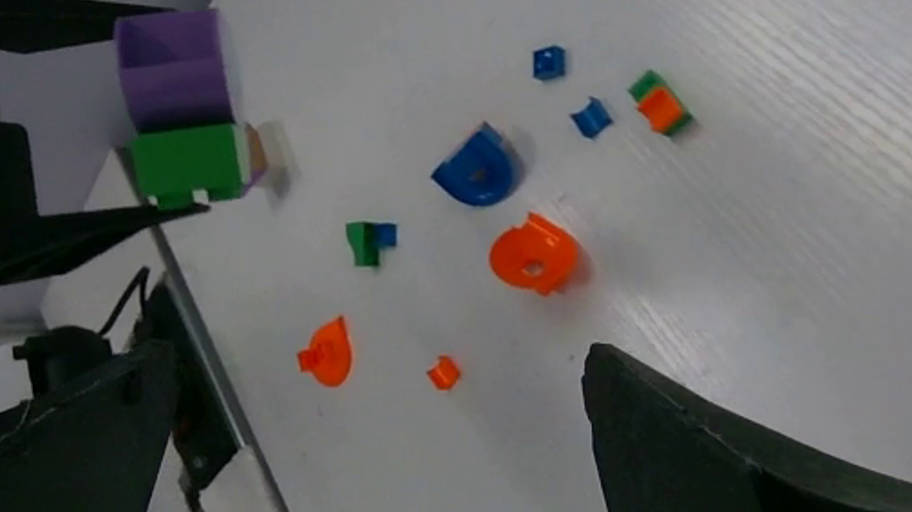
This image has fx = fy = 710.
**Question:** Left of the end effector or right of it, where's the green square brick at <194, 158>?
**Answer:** left

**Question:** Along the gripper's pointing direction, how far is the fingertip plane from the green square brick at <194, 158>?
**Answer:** 8.7 centimeters

